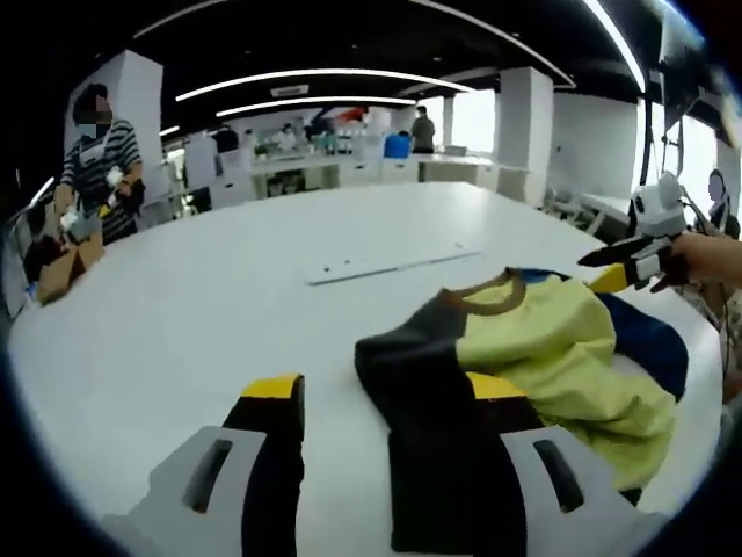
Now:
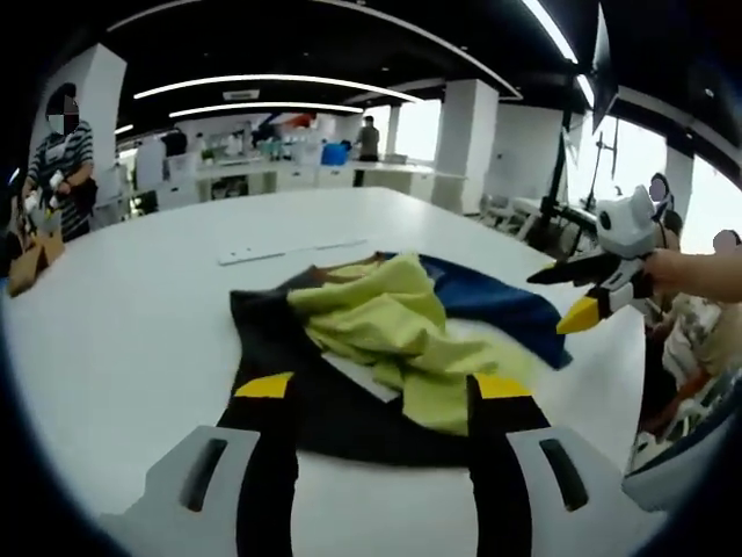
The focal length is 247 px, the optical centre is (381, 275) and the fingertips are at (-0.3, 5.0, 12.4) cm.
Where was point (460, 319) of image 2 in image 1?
[616, 355]
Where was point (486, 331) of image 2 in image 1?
[630, 365]
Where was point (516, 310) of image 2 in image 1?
[654, 342]
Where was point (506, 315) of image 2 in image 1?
[647, 349]
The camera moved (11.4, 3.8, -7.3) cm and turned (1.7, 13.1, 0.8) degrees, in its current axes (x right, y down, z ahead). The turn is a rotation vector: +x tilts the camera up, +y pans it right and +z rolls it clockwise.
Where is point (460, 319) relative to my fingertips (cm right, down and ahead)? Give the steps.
In image 1: (616, 355)
Lens distortion: too large to triangulate
Depth by eye ≈ 30.3 cm
Right of the camera ≈ 10.2 cm
Down from the camera ≈ 5.7 cm
From the fingertips = (right, down, depth) - fingertips = (10.2, 5.7, 30.3) - (-0.3, 5.0, 12.4) = (10.5, 0.7, 17.9) cm
Is that point where the fingertips would close? no
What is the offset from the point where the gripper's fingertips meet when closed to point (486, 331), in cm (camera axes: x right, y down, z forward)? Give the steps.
In image 1: (630, 365)
Lens distortion: too large to triangulate
Depth by eye ≈ 28.4 cm
Right of the camera ≈ 13.1 cm
Down from the camera ≈ 7.0 cm
From the fingertips = (right, down, depth) - fingertips = (13.1, 7.0, 28.4) - (-0.3, 5.0, 12.4) = (13.4, 2.0, 16.0) cm
Is that point where the fingertips would close? no
